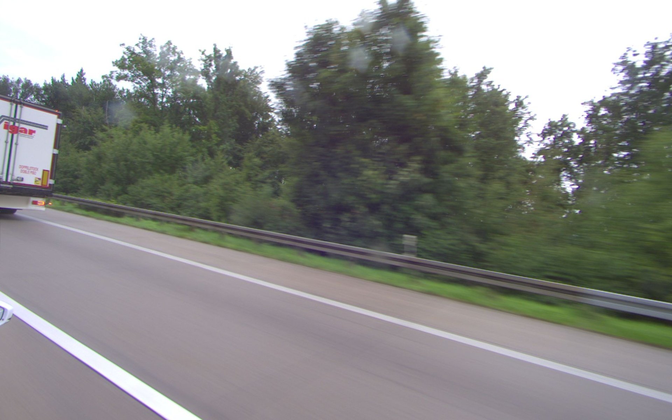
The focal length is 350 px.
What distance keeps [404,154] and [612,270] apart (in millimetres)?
7391

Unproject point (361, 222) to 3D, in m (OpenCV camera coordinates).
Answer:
(0.95, 0.12, 13.73)

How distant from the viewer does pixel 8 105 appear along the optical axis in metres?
10.9

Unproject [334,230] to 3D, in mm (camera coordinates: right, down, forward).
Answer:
(-112, 420, 13790)

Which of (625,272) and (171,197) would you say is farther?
(171,197)

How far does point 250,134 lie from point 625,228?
50.5 meters

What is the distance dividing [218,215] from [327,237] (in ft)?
26.0

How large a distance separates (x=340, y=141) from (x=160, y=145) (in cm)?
1737

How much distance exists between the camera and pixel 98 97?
1246 centimetres

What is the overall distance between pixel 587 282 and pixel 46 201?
696 inches

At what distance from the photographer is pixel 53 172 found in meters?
12.0

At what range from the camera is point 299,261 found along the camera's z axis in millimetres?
10784

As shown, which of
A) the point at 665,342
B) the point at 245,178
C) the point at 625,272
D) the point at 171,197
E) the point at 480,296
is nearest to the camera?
the point at 665,342

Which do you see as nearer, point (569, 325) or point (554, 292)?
point (569, 325)

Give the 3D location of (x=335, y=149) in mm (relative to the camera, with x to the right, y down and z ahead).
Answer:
(-98, -2969, 15154)

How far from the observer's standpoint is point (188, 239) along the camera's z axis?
518 inches

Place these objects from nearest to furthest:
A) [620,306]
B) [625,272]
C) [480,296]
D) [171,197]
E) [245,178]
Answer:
[620,306] → [480,296] → [625,272] → [171,197] → [245,178]

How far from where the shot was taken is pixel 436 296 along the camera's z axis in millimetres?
8212

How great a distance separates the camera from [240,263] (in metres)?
9.37

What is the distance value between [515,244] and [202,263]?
954 centimetres

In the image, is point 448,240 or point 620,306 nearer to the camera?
point 620,306

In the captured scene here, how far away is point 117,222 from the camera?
15.9 metres

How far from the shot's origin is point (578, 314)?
7512 millimetres
